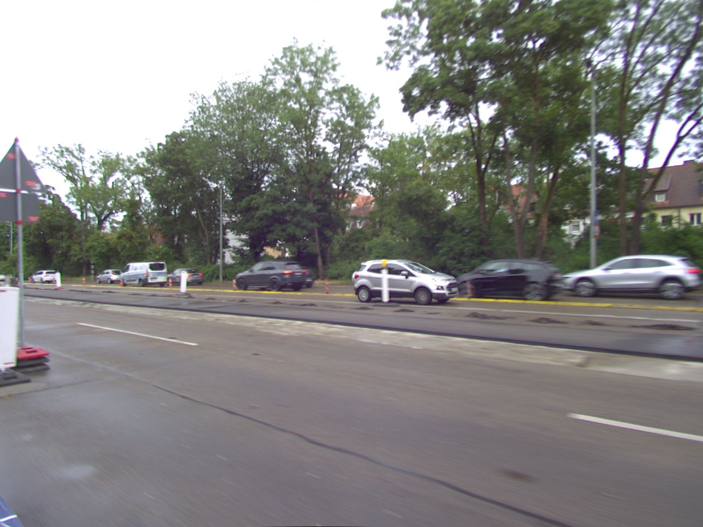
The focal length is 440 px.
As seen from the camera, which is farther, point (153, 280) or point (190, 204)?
point (190, 204)

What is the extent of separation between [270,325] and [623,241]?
2061 cm

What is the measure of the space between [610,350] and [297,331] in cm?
616

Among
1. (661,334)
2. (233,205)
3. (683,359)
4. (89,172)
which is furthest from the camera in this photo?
(89,172)

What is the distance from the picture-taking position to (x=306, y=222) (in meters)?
32.2

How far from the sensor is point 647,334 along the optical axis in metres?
8.87

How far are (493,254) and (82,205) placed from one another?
48952mm

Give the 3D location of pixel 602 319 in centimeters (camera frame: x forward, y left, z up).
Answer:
(1132, -617, -136)

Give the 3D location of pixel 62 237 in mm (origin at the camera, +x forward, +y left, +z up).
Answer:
(54939, 37877, 3325)

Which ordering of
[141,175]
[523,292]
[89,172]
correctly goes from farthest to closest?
[89,172], [141,175], [523,292]

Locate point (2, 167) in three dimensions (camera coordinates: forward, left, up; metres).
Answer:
(6.22, 5.24, 1.40)

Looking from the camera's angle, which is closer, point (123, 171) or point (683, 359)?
point (683, 359)

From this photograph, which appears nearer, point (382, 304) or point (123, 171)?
point (382, 304)

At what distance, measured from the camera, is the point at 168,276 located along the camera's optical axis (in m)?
33.4

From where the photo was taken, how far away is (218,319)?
43.5 feet

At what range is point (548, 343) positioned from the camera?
8.28 metres

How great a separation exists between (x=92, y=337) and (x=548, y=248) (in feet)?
73.9

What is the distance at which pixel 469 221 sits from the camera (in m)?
26.3

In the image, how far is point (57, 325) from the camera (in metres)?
11.9

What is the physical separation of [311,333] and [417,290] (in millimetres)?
6673

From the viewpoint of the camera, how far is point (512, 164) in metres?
23.9

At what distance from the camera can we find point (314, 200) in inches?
1369

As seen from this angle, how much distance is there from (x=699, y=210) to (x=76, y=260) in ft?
244
